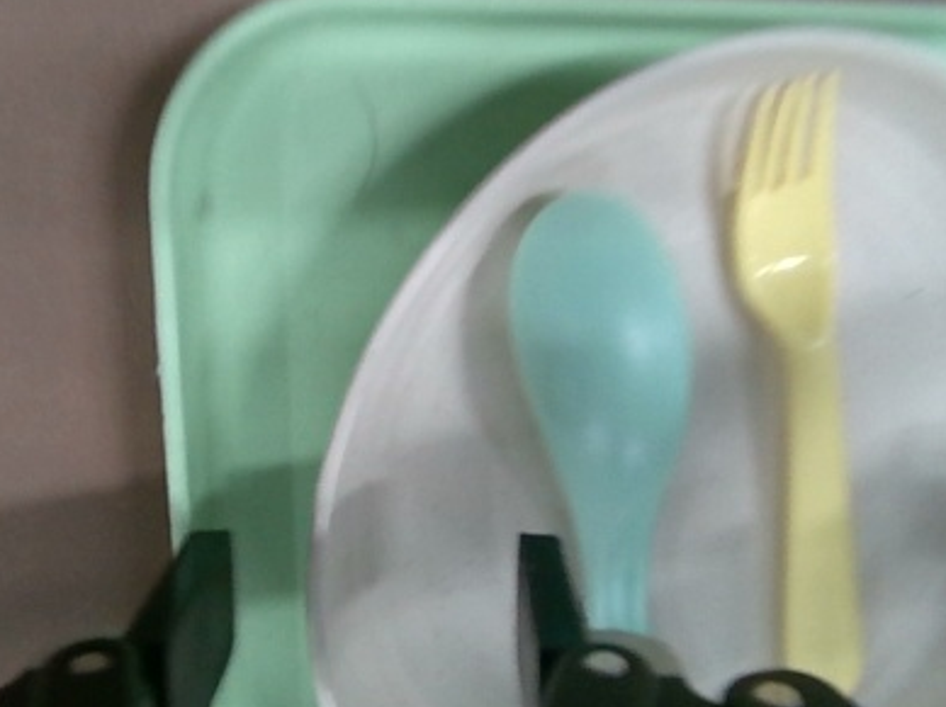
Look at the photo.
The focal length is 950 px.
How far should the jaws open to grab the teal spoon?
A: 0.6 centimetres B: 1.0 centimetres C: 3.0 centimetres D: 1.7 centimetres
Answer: C
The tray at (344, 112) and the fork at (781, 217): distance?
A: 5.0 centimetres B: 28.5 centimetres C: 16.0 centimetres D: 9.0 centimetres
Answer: D
